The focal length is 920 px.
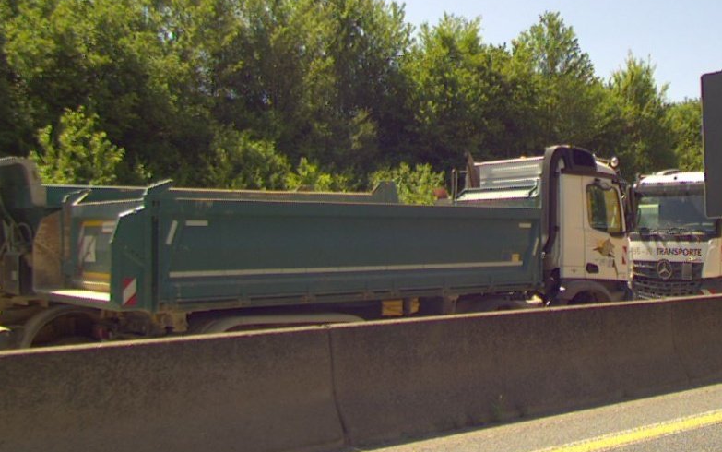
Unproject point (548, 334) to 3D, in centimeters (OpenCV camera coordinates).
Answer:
(161, 89, 776)

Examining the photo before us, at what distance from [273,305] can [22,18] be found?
23.9 metres

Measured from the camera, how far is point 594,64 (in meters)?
45.8

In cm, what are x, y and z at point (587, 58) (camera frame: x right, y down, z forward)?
(1148, -812, 4522)

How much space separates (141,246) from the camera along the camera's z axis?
9617mm

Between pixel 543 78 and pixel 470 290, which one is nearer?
pixel 470 290

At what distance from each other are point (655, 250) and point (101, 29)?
860 inches

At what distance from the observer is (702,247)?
1646 cm

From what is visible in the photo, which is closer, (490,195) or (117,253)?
(117,253)

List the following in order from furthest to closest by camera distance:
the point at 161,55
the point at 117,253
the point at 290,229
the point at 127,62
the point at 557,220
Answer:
the point at 161,55 > the point at 127,62 > the point at 557,220 > the point at 290,229 > the point at 117,253

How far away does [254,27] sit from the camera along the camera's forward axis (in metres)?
38.6

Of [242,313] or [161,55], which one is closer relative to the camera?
[242,313]

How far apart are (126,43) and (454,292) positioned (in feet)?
74.4

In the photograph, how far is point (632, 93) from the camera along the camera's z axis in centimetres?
5084

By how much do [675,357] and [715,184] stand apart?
186 inches

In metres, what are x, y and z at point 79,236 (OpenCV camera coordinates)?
(-3.33, 0.13, 11.35)

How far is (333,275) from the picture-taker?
11.0 meters

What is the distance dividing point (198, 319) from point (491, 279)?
4102 mm

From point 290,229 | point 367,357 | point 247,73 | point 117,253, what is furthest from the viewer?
point 247,73

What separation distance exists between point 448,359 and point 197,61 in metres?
30.4

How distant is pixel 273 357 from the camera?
624cm

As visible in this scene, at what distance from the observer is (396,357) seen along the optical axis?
22.4 feet

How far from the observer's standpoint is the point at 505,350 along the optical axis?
7468 mm
